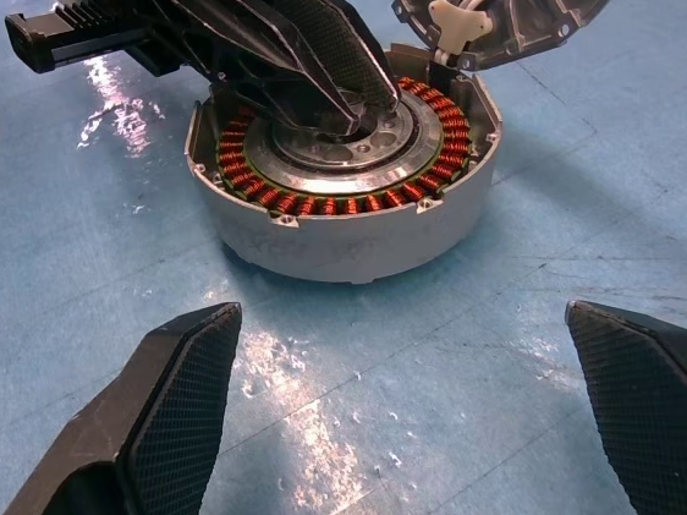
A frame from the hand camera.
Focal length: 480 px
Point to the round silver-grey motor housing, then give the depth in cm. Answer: [342, 234], 12.2 centimeters
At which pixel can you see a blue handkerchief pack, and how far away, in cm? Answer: Not in this picture
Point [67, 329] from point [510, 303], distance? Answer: 13.1 centimeters
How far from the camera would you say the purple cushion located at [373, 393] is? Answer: Not in view
